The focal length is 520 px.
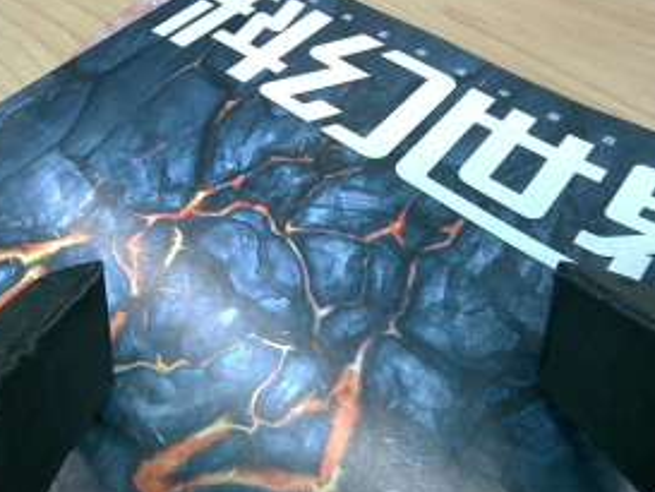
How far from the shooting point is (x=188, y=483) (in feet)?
0.294

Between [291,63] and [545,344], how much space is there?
3.99 inches

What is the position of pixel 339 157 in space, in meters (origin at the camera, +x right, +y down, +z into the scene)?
(0.003, -0.022, 0.133)

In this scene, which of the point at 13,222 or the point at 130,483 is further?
the point at 13,222

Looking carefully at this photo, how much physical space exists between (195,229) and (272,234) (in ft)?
0.058

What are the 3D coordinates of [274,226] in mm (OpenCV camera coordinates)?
(-12, -4, 120)

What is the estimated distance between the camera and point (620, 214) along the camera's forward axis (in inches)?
5.06

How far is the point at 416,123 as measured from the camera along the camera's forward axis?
142mm

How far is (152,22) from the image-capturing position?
0.157 meters

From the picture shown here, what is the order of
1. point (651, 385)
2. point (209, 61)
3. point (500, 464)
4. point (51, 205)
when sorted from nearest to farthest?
point (651, 385) < point (500, 464) < point (51, 205) < point (209, 61)

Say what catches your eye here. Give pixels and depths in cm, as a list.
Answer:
- dark cover (313,207): 12.4 cm

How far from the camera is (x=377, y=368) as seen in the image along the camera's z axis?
4.10 inches

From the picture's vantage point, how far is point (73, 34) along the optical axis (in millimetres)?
198

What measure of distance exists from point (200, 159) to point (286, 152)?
0.072 feet

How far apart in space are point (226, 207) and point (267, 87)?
1.68 inches

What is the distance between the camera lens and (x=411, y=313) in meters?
0.111

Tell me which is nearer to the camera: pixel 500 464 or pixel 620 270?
pixel 500 464

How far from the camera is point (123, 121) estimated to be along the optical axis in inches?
5.27
